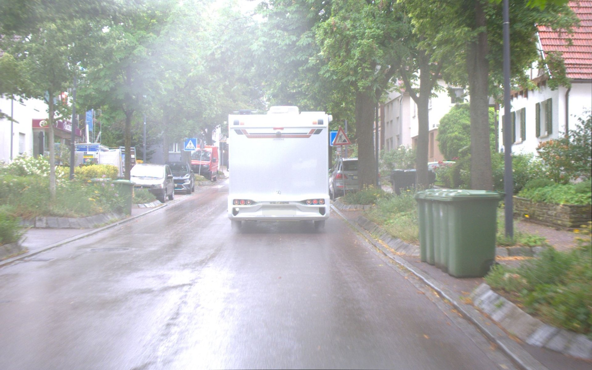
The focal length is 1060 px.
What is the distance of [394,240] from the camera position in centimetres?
2014

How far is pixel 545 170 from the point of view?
114 feet

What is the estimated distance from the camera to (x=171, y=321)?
10350 mm

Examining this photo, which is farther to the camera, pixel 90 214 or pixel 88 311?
pixel 90 214

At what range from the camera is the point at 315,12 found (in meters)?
34.0

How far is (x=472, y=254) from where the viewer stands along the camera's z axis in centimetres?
1292

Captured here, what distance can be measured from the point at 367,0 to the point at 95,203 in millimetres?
9262

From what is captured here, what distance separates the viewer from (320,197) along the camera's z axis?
74.9 ft

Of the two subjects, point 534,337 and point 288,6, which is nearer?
point 534,337

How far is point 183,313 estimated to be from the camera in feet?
35.3

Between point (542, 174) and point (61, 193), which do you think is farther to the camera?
point (542, 174)

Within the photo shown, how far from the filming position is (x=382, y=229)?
73.8ft

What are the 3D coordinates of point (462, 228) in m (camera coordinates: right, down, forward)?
(2.08, 0.58, 13.03)

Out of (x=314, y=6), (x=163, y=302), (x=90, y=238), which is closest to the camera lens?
(x=163, y=302)

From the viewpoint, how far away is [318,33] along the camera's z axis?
32.6m

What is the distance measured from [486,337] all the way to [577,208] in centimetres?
1456

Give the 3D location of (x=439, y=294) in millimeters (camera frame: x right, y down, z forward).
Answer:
(1639, 1263, 11870)

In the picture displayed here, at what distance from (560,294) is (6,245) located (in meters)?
10.8

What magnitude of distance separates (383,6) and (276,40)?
795 cm

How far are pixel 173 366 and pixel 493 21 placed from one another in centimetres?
1113

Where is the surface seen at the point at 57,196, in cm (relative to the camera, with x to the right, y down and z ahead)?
(-569, 36, 2548)

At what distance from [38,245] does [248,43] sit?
16591 millimetres

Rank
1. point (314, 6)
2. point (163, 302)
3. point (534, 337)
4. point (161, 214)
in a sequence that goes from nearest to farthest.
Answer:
point (534, 337) → point (163, 302) → point (161, 214) → point (314, 6)
